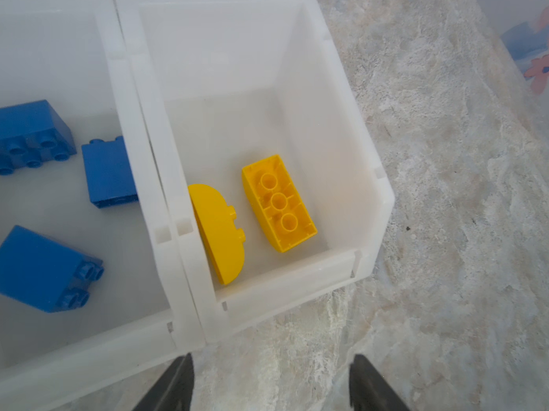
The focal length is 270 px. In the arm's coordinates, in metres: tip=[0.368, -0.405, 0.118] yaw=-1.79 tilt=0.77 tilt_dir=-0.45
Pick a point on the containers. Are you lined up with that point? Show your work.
Containers: pixel (308, 118)
Going straight down, the gripper lands at: (237, 335)
Gap right in the picture ≈ 0.045 m
Gap up in the picture ≈ 0.145 m
Picture right, in the arm's axes = (cos(yaw), sin(yaw)) = (cos(-1.79), sin(-1.79)) = (-0.217, -0.976)
Picture up, in the arm's axes = (-sin(yaw), cos(yaw)) = (0.976, -0.217)
Move = gap right * picture right + gap up * picture up = 0.045 * (-0.217, -0.976) + 0.145 * (0.976, -0.217) = (0.132, -0.075) m
New position = tip + move = (0.368, -0.405) + (0.132, -0.075) = (0.500, -0.480) m
Length of the move = sqrt(0.132^2 + (-0.075)^2) = 0.152 m
Lined up (within 0.02 m)? 0.152 >= 0.02, so no
